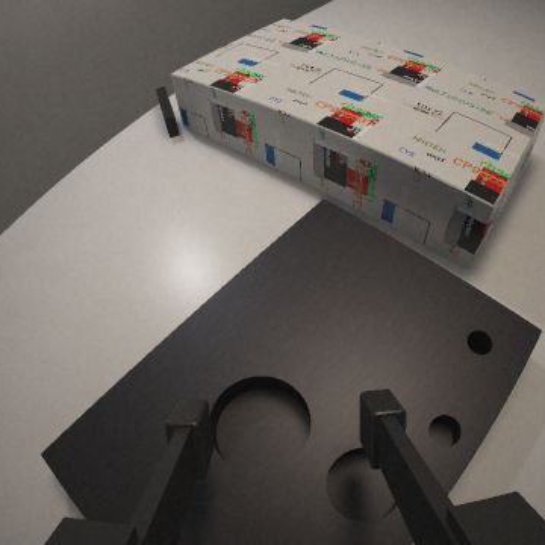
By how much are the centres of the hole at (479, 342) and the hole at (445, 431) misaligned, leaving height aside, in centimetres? 4 cm
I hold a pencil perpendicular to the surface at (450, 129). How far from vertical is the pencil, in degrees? 0°
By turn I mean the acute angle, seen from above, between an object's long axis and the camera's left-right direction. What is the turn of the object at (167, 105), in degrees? 70°
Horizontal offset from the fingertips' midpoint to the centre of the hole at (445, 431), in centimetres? 6 cm
